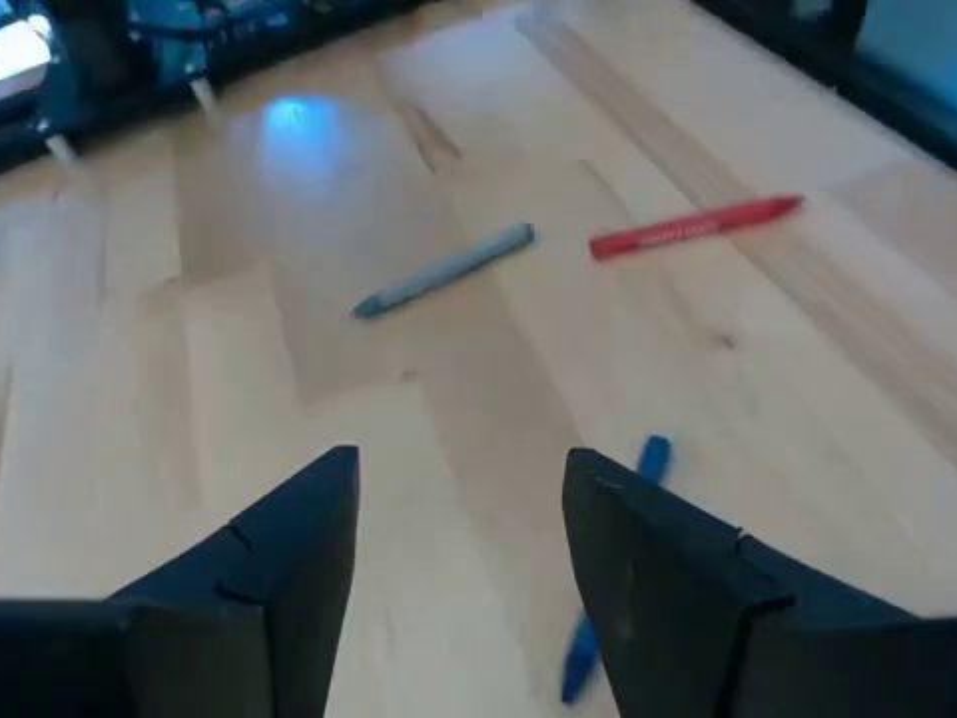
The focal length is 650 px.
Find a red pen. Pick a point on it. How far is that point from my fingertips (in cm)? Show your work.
Where the fingertips would meet: pixel (468, 478), depth ~ 11.0 cm
Red pen: pixel (742, 216), depth ~ 26.6 cm
Ahead = object depth - fingertip depth = 26.6 - 11.0 = 15.6 cm
Right of the fingertips ~ 12.8 cm
Down from the fingertips ~ -8.1 cm
Total distance = sqrt(ahead**2 + right**2 + down**2) = sqrt(15.6**2 + 12.8**2 + (-8.1)**2) = 21.7 cm
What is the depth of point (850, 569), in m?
0.182
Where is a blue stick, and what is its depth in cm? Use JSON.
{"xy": [656, 449], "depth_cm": 21.4}
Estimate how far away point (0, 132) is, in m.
0.455
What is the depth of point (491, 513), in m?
0.218
